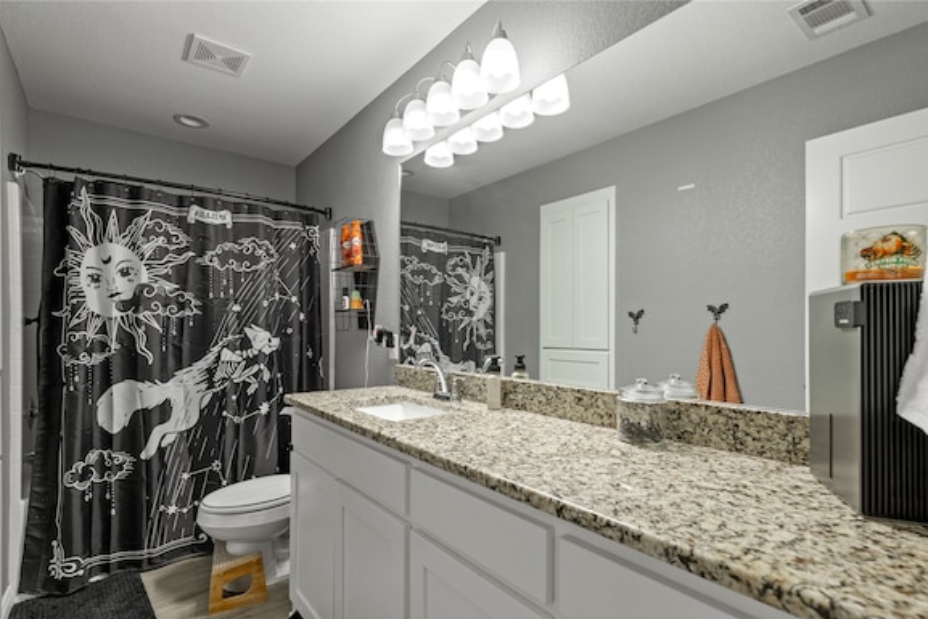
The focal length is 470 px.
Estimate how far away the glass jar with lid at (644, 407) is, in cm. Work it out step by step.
Endpoints: (642, 378), (642, 445)
Physical size: about 16.4 cm
Size in pixels = 445 - 378 = 67 px
Depth = focal length * physical size / size in pixels = 470 * 16.4 / 67 = 115.0 cm
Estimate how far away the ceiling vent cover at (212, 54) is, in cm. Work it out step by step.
Endpoints: (184, 45), (245, 67)
Physical size: about 28.4 cm
Size in pixels = sqrt((245 - 184)^2 + (67 - 45)^2) = 65 px
Depth = focal length * physical size / size in pixels = 470 * 28.4 / 65 = 205.4 cm
